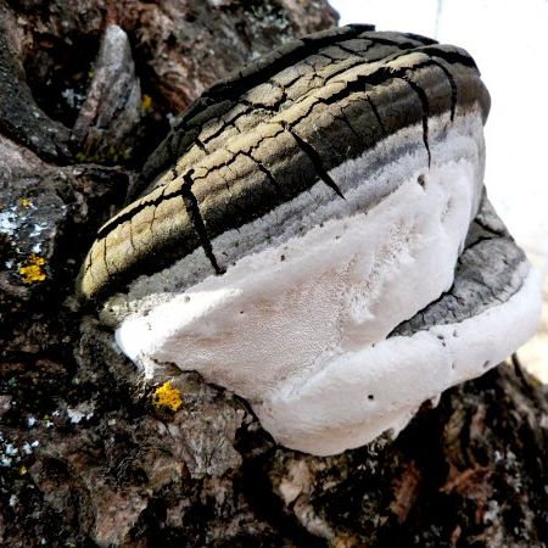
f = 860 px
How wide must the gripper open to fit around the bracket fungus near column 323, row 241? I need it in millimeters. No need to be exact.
130

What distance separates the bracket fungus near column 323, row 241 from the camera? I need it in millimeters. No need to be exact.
244

